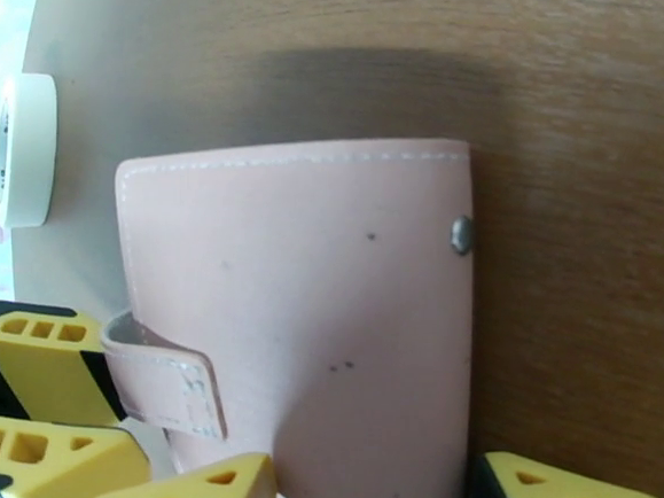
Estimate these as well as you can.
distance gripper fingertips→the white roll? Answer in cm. around 30.3 cm
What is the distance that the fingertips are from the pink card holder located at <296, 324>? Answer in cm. around 3.8 cm
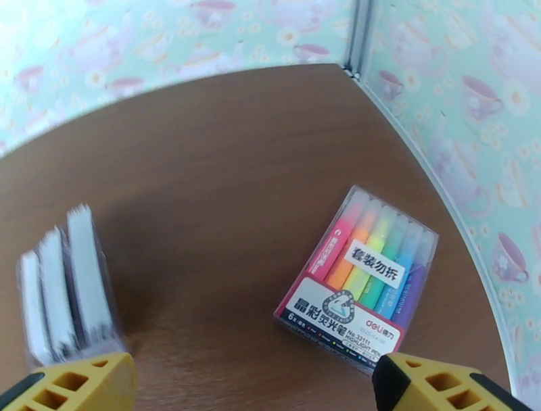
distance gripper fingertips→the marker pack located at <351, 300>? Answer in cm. around 12.2 cm
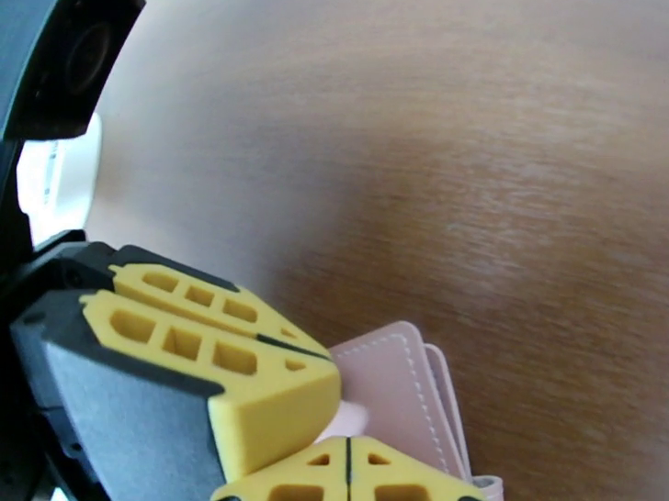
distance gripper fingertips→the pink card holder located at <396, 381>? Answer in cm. around 1.9 cm
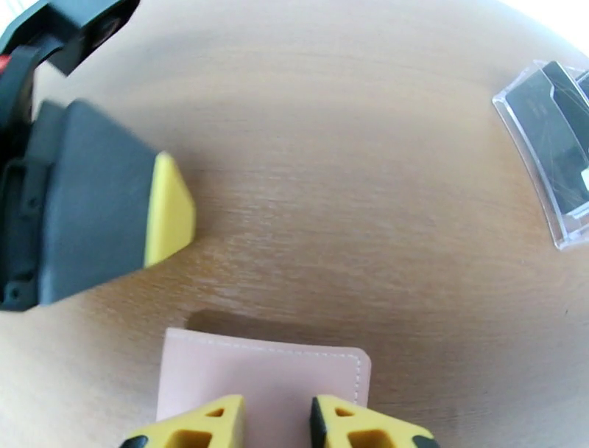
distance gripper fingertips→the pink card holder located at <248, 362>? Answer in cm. around 2.5 cm
